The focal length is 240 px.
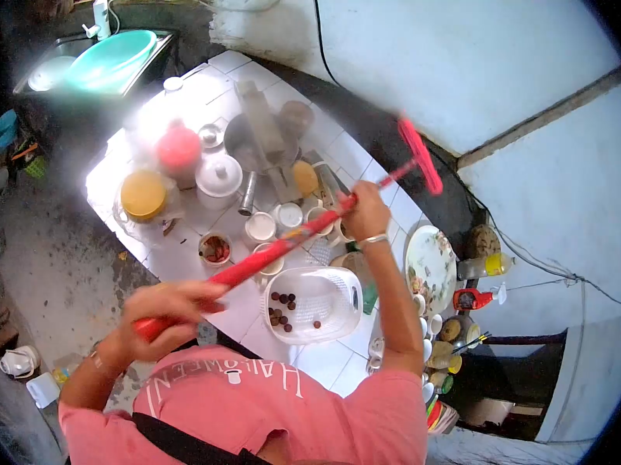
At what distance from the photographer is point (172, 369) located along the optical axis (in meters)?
0.207

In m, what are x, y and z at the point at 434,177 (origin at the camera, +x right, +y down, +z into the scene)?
(0.493, -0.214, 0.833)

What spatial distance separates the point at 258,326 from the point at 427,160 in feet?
2.677

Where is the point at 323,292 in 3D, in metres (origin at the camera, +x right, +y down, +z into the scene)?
(0.035, 0.160, 0.624)

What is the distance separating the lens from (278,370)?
259 mm

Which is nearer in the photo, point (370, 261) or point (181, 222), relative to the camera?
point (370, 261)

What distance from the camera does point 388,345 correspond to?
14.15 inches

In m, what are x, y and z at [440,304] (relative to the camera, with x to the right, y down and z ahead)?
(0.514, 0.281, 0.809)

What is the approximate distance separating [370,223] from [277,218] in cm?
23.2

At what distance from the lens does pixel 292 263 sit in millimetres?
606

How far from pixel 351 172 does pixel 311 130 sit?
19.3 cm

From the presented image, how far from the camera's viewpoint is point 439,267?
0.860m

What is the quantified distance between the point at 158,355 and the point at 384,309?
0.338 meters

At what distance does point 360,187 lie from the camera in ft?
1.356

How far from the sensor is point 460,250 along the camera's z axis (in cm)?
94.2

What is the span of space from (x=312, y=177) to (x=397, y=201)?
1.286 feet

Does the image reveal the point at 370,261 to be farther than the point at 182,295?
Yes

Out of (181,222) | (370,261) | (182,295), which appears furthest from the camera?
(181,222)

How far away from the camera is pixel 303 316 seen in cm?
58.1

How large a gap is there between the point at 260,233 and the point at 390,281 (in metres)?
0.292

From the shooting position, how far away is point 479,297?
752 mm

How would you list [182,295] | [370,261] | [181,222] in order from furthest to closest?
[181,222]
[370,261]
[182,295]
